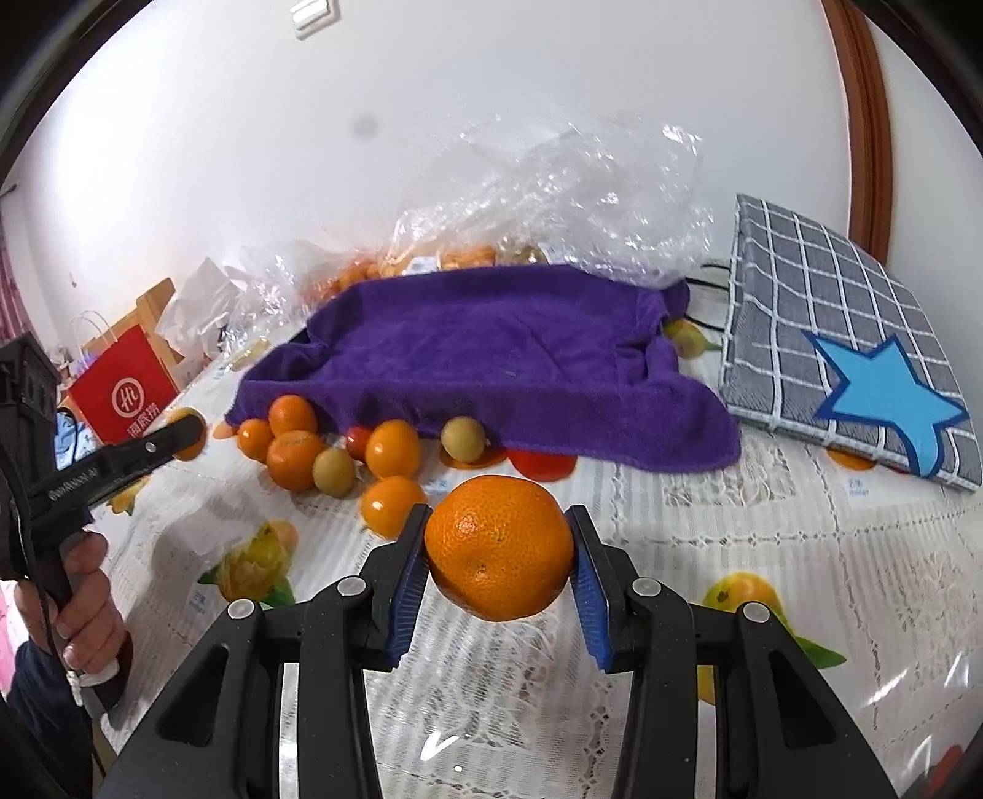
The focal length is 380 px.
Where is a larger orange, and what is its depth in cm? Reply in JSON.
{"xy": [499, 542], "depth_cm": 8.9}
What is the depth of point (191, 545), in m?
0.186
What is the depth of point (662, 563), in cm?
14.7
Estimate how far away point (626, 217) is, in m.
0.326
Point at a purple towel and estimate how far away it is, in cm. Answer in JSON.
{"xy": [561, 359], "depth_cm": 27.2}
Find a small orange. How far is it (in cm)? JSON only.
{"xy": [292, 456], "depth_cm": 20.5}
